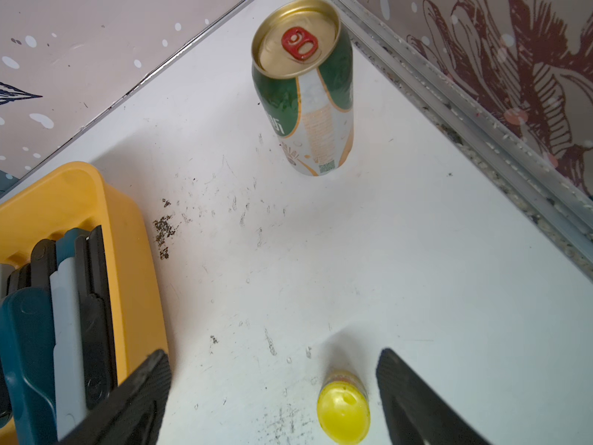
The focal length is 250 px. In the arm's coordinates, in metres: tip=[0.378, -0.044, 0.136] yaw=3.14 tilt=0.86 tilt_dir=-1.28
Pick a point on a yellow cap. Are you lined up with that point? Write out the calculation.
Yellow cap: at (343, 405)
Going straight down, the gripper lands at: (322, 338)
Error right in the picture ≈ 0.016 m
Error up in the picture ≈ -0.034 m
Picture right, in the arm's axes = (cos(yaw), sin(yaw)) = (cos(3.14), sin(3.14)) = (-1.000, 0.002)
Picture up, in the arm's axes = (-sin(yaw), cos(yaw)) = (-0.002, -1.000)
Move = error right * picture right + error up * picture up = 0.016 * (-1.000, 0.002) + (-0.034) * (-0.002, -1.000) = (-0.016, 0.034) m
New position = tip + move = (0.378, -0.044) + (-0.016, 0.034) = (0.362, -0.010) m
Distance to move = sqrt((-0.016)^2 + 0.034^2) = 0.038 m
Lined up (within 0.02 m)? 0.038 >= 0.02, so no
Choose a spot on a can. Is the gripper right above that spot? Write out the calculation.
Can: at (301, 50)
Going straight down, the gripper lands at: (322, 338)
Error right in the picture ≈ 0.014 m, ignoring height (the point only appears left of the landing spot because of the viewpoint)
Error up in the picture ≈ 0.151 m
Picture right, in the arm's axes = (cos(yaw), sin(yaw)) = (cos(3.14), sin(3.14)) = (-1.000, 0.002)
Picture up, in the arm's axes = (-sin(yaw), cos(yaw)) = (-0.002, -1.000)
Move = error right * picture right + error up * picture up = 0.014 * (-1.000, 0.002) + 0.151 * (-0.002, -1.000) = (-0.014, -0.151) m
New position = tip + move = (0.378, -0.044) + (-0.014, -0.151) = (0.364, -0.195) m
Distance to move = sqrt((-0.014)^2 + (-0.151)^2) = 0.152 m
Lined up (within 0.02 m)? 0.152 >= 0.02, so no
